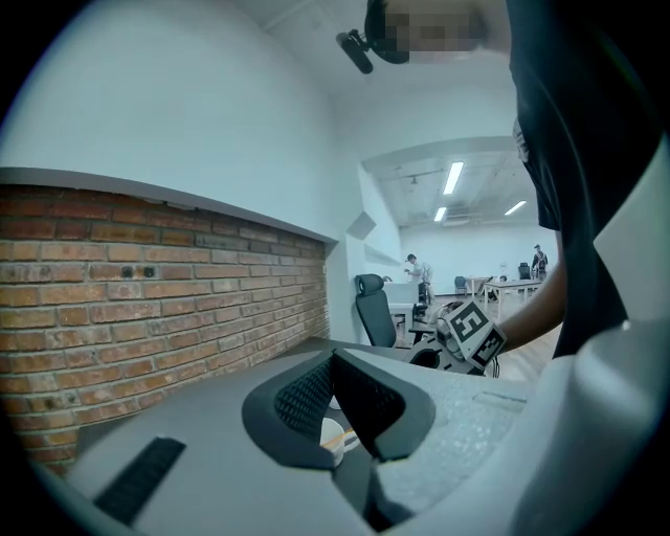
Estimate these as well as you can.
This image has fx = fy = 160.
Input: The spot at x=456, y=205 and the spot at x=345, y=146: which is further from the camera?
Output: the spot at x=456, y=205
Input: Of the spot at x=473, y=274 and the spot at x=286, y=329, which is a longer way from the camera?
Output: the spot at x=473, y=274
Input: What's the distance to the spot at x=285, y=298 from the camera position?
Output: 0.85 m
